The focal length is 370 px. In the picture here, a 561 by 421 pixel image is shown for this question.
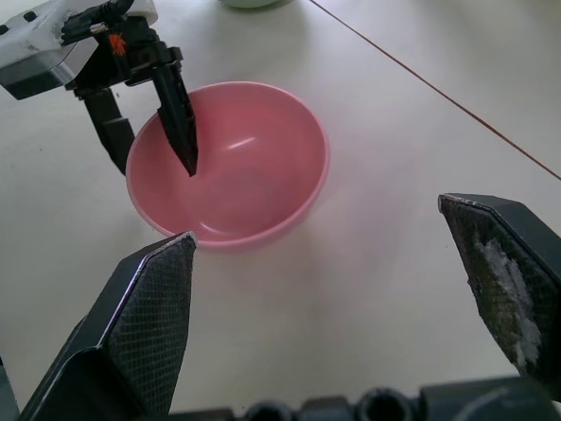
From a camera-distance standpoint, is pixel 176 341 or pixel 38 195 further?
pixel 38 195

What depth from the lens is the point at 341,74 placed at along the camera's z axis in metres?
0.353

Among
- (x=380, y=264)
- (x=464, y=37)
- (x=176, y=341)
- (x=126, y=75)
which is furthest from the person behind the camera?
(x=464, y=37)

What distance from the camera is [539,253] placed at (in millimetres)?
63

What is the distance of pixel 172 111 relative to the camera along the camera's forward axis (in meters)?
0.237

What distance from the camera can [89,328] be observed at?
0.063 meters

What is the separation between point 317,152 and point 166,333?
18.4cm

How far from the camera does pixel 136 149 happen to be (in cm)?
24.0

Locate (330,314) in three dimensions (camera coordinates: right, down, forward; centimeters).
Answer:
(3.2, 6.6, 23.6)

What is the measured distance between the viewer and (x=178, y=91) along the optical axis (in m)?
0.237

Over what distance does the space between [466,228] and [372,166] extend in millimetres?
214

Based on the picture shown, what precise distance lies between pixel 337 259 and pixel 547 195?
181mm

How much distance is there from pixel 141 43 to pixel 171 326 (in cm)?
18.5

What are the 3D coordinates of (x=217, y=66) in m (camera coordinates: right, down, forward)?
(-0.060, -0.137, 0.352)

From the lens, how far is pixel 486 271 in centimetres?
7.9

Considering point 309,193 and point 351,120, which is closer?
point 309,193

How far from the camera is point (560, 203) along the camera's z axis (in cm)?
28.6

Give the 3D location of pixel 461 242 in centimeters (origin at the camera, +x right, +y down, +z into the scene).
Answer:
(4.5, 0.8, 9.3)

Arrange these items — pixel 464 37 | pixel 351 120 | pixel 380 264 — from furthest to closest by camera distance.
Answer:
pixel 464 37 → pixel 351 120 → pixel 380 264

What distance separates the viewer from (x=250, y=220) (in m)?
0.269

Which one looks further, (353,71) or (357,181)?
(353,71)

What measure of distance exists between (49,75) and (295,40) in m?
0.272

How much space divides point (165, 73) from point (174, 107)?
0.070ft
